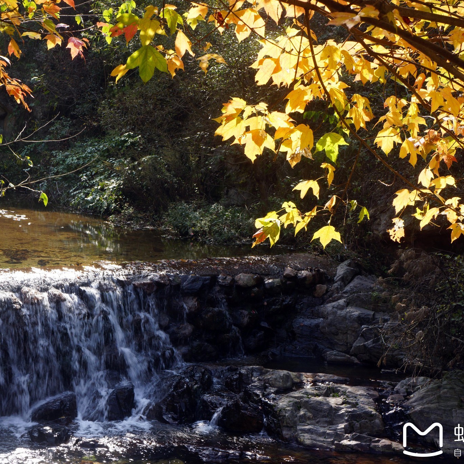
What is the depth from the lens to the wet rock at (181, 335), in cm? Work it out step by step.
Edges: (166, 330), (192, 330)
True size parallel to the image plane ≈ 36.1 cm
Apparent size = 192 - 166 = 26 px
Focal length ≈ 510 px
Depth = focal length × true size / apparent size = 510 × 36.1 / 26 = 708.1 cm
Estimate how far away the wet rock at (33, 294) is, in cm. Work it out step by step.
Edges: (21, 295), (43, 296)
True size parallel to the image plane ≈ 27.2 cm
Apparent size = √((43 - 21)² + (296 - 295)²) = 22 px
Depth = focal length × true size / apparent size = 510 × 27.2 / 22 = 630.5 cm
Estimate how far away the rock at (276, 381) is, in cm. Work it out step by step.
Edges: (262, 379), (293, 379)
True size parallel to the image plane ≈ 34.8 cm
Apparent size = 293 - 262 = 31 px
Depth = focal length × true size / apparent size = 510 × 34.8 / 31 = 572.5 cm
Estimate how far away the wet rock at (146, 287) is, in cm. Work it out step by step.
Edges: (134, 281), (153, 292)
True size parallel to the image plane ≈ 29.6 cm
Apparent size = √((153 - 134)² + (292 - 281)²) = 22 px
Depth = focal length × true size / apparent size = 510 × 29.6 / 22 = 686.2 cm
